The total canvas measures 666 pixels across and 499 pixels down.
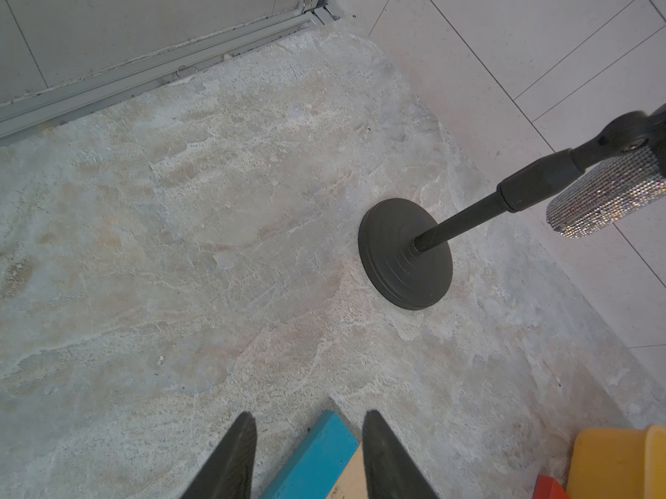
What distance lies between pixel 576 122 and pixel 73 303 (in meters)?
0.525

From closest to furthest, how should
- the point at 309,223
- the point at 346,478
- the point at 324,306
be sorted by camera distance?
the point at 346,478 → the point at 324,306 → the point at 309,223

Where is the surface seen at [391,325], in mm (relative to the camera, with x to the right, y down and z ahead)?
(53, 67, 261)

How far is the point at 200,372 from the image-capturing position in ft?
0.576

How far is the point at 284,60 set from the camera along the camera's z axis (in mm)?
314

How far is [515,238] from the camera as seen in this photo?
411 mm

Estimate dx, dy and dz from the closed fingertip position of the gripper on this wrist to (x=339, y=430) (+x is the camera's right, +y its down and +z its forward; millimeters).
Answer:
(12, 66, 102)

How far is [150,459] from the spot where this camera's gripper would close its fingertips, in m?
0.128

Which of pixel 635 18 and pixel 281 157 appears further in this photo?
pixel 635 18

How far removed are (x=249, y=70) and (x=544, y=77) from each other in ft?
1.129

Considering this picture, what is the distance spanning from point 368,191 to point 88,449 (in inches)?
11.33

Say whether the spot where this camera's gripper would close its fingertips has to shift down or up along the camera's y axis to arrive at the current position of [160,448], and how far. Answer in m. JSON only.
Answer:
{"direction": "down", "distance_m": 0.056}

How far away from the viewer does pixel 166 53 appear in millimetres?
289

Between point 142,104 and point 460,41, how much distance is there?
38.0 cm

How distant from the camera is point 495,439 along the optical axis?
0.898 feet

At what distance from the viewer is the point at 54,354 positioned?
14.4cm

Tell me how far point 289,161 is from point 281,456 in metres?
0.227

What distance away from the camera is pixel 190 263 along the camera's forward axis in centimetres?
19.6

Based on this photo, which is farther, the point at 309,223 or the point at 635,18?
the point at 635,18

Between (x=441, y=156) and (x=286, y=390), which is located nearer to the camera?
(x=286, y=390)

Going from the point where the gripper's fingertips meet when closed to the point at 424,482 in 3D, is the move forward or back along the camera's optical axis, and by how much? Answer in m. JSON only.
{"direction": "back", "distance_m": 0.030}

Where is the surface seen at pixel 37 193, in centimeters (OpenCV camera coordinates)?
(-18.9, -3.4, 16.5)

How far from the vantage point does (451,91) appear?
41.2 cm

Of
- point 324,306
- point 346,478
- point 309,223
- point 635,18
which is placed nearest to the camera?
point 346,478

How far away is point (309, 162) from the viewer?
281 mm

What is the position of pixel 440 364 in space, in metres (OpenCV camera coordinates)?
(0.102, 0.104, 0.273)

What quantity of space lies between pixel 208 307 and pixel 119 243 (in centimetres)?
7.1
